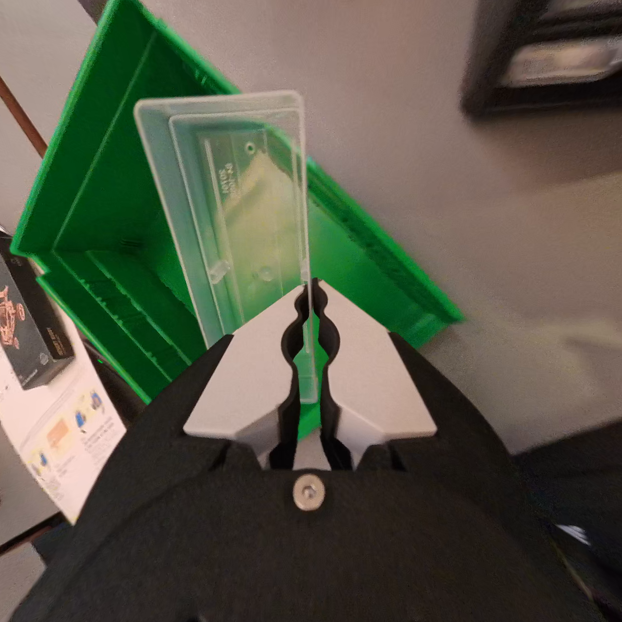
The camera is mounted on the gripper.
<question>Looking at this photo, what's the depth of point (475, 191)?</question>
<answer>21.1 cm</answer>
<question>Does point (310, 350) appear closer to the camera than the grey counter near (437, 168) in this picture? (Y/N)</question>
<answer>Y</answer>
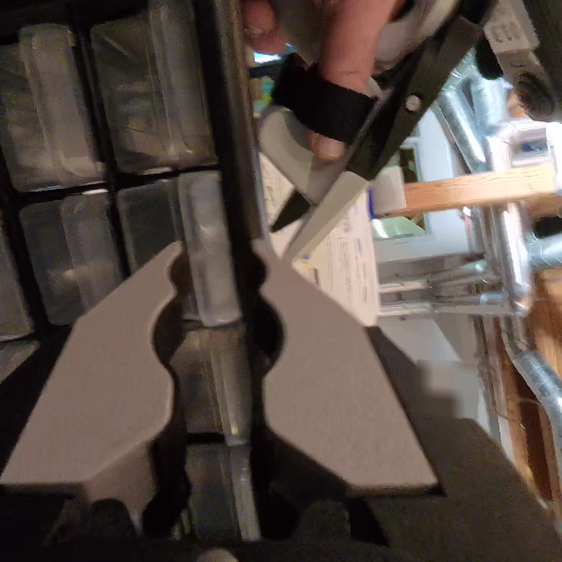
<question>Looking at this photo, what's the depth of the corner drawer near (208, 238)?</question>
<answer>15.8 cm</answer>
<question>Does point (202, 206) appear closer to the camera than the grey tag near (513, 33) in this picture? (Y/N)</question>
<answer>Y</answer>
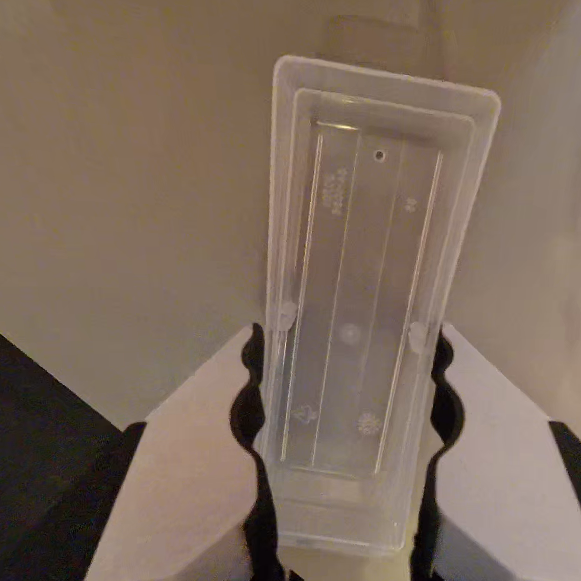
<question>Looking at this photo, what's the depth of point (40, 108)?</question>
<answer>16.8 cm</answer>
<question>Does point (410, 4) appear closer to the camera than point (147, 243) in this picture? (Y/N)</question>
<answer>Y</answer>
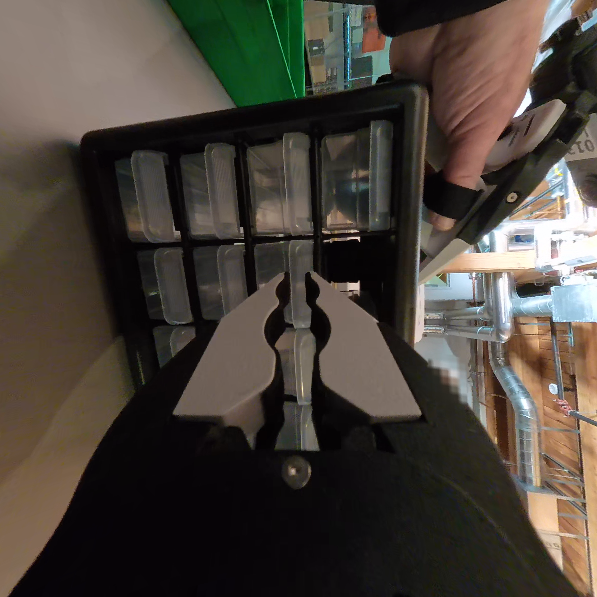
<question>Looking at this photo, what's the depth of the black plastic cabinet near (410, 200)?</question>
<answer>13.3 cm</answer>
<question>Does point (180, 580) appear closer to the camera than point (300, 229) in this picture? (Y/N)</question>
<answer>Y</answer>
